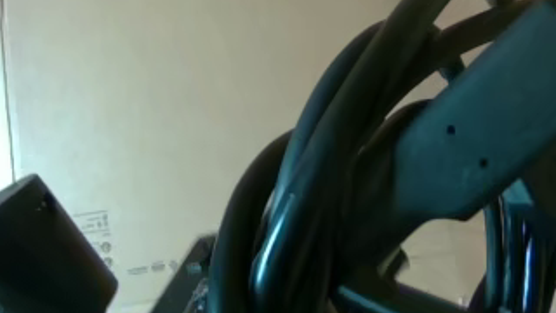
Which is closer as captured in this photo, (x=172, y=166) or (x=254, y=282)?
(x=254, y=282)

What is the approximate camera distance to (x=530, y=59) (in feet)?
0.268

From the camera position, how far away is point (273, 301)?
8.0 centimetres

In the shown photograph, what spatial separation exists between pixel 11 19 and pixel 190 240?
0.485 metres

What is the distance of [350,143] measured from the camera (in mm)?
82

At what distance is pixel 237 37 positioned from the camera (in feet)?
3.044

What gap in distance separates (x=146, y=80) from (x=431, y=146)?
887 millimetres

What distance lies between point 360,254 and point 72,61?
93.8cm

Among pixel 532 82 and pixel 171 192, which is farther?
pixel 171 192

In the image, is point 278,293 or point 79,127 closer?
point 278,293

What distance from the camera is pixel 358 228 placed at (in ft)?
0.302

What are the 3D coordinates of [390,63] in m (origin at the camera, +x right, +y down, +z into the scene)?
(0.017, -0.014, 0.085)

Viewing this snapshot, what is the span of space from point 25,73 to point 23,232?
82.8 centimetres

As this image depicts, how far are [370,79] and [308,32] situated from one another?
862mm

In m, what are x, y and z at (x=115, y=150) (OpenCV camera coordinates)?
(-0.265, -0.011, 0.931)

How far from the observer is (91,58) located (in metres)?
0.940

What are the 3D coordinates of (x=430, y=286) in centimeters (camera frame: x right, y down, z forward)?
(23.9, 20.1, 90.5)

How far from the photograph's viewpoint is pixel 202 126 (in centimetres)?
92.6

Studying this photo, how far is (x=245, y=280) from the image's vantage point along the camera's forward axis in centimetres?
8.0

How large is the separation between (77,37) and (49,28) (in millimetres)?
52

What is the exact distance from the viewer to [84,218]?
928 millimetres
